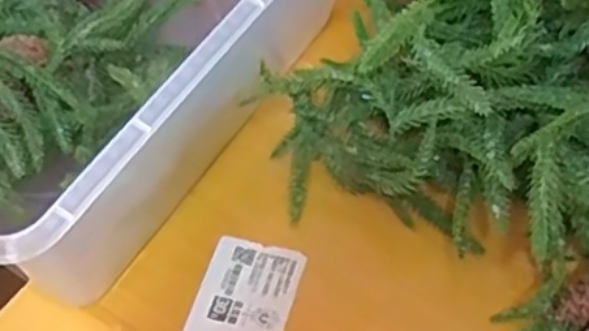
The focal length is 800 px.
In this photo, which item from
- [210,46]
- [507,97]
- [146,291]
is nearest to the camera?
[210,46]

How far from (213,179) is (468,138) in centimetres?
15.0

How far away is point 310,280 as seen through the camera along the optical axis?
413 millimetres

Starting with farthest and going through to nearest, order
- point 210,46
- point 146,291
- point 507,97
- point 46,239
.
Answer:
point 146,291 > point 507,97 > point 210,46 > point 46,239

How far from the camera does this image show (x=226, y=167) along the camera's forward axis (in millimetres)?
458

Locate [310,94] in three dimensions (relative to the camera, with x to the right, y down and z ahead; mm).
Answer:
(9, -39, 436)

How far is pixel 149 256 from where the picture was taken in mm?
430

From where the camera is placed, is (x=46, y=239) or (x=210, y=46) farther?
(x=210, y=46)

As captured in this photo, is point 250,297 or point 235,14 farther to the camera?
point 250,297

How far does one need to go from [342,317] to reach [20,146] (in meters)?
0.18

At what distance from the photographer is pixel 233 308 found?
408mm

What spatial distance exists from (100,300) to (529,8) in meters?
0.26

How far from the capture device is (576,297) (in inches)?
14.02

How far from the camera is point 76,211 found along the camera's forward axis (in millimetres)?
289

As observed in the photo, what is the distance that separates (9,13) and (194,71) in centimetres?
18.3

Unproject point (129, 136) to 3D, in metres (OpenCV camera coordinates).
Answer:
(-0.061, -0.011, 0.302)

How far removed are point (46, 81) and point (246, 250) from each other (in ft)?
0.44

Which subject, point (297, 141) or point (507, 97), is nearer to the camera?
point (507, 97)

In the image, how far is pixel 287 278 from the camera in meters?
0.41

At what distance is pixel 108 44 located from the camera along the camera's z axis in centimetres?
44.2

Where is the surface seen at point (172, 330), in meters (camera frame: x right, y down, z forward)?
(-0.061, 0.083, 0.406)

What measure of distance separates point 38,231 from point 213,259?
0.15 m

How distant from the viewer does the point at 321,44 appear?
511 millimetres
